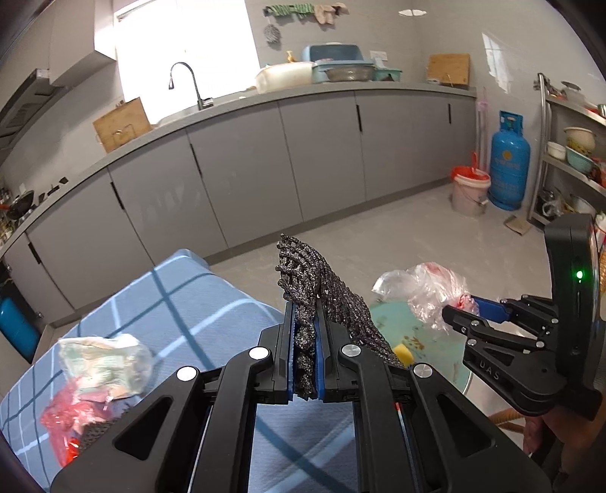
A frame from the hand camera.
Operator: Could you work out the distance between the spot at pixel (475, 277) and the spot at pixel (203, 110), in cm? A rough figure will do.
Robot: Somewhere around 136 cm.
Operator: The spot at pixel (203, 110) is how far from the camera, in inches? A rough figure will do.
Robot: It's 31 in away.
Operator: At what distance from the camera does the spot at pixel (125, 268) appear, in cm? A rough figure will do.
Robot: Its depth is about 101 cm.
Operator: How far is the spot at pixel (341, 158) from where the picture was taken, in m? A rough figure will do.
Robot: It's roughly 1.14 m from the lens.
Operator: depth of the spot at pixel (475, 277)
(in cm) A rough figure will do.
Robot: Roughly 80 cm.
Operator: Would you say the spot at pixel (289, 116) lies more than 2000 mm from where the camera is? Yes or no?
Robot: no
